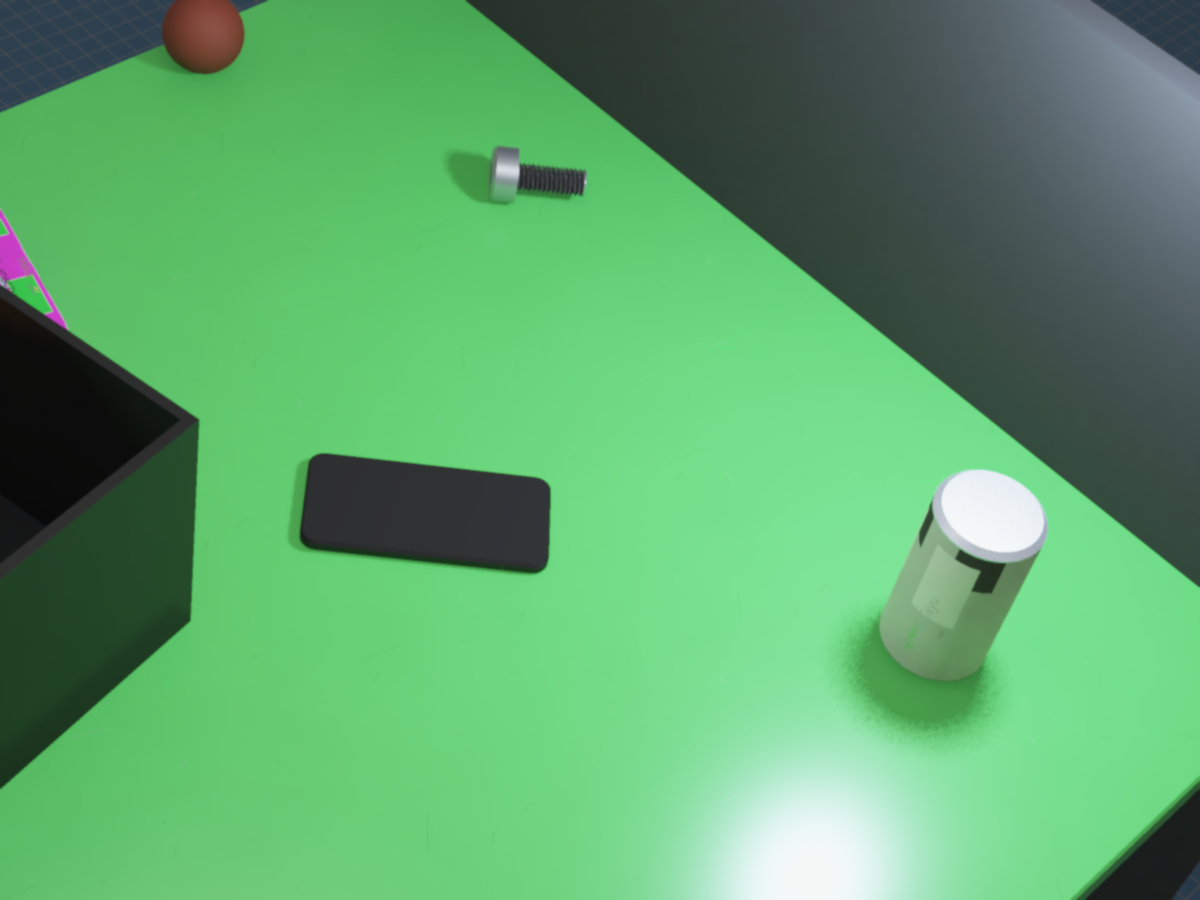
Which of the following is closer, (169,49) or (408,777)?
(408,777)

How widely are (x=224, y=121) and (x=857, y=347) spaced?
46.0 cm

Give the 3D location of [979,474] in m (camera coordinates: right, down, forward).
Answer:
(0.213, 0.014, 1.210)

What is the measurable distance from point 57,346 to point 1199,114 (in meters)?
0.628

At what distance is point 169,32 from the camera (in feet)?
4.839

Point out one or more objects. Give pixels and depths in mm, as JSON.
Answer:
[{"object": "ball", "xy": [203, 34], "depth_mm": 1468}, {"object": "can", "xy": [962, 574], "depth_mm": 1189}]

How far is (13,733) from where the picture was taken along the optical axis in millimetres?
1093

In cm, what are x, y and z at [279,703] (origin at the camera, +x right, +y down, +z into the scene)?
(-17.5, 13.9, 117.8)

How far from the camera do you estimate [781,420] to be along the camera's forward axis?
54.44 inches

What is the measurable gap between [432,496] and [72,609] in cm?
27.0

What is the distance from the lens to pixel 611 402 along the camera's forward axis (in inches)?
53.86

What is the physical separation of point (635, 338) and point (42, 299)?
0.381 meters

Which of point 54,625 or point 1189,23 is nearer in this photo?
point 54,625

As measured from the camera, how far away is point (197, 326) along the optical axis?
135.2 centimetres

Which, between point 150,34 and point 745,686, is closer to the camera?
point 745,686

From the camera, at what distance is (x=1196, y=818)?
1445 millimetres

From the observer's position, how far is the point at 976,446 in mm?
1397

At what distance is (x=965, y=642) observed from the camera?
4.039 ft
